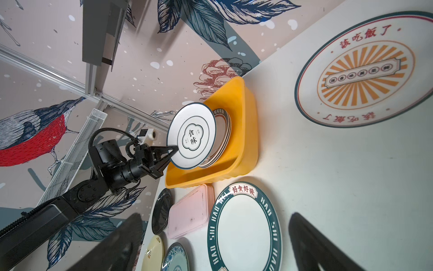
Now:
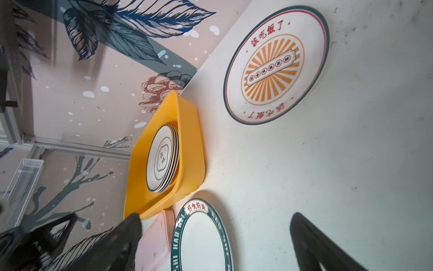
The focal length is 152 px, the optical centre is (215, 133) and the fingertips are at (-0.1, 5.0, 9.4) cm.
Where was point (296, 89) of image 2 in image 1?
[395, 100]
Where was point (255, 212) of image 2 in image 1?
[314, 210]
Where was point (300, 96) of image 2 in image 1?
[402, 109]
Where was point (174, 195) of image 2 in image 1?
[225, 174]
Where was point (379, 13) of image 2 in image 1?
out of view
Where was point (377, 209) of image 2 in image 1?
out of view
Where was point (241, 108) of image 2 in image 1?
[315, 108]
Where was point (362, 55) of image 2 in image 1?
out of view
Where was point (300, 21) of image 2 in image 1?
[416, 28]
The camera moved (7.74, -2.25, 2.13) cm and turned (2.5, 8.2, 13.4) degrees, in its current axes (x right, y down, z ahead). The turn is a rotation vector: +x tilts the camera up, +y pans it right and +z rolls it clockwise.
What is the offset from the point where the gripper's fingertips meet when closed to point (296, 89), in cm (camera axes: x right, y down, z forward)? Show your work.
Match in image 1: (395, 100)
Lens distortion: small
Without the rotation = (395, 100) rotated by (-2.5, -8.2, -13.4) degrees = (339, 78)
Shift in x = 339 - 296 = 43 px
Pixels from centre = 339 - 215 = 124 px
Depth = (focal length * move right - pixels from centre * move ahead) / shift = (152 * 7.74 - 124 * 2.13) / 43 = (1176.48 - 264.12) / 43 = 912.36 / 43 = 21.2 cm
Right of the camera ~ 11.2 cm
Down from the camera ~ -5.8 cm
Offset = (right, down, depth) - fingertips = (11.2, -5.8, 21.2) - (-0.1, 5.0, 9.4) = (11.3, -10.8, 11.8) cm
Between the fingers? no
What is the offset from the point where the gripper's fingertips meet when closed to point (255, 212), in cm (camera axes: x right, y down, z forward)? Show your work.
Match in image 1: (314, 210)
Lens distortion: small
Without the rotation = (314, 210) rotated by (-2.5, -8.2, -13.4) degrees = (301, 190)
Shift in x = 301 - 255 = 46 px
Pixels from centre = 301 - 215 = 86 px
Depth = (focal length * move right - pixels from centre * move ahead) / shift = (152 * 7.74 - 86 * 2.13) / 46 = (1176.48 - 183.18) / 46 = 993.3 / 46 = 21.6 cm
Right of the camera ~ 5.7 cm
Down from the camera ~ 10.5 cm
Offset = (right, down, depth) - fingertips = (5.7, 10.5, 21.6) - (-0.1, 5.0, 9.4) = (5.8, 5.5, 12.2) cm
Between the fingers? no
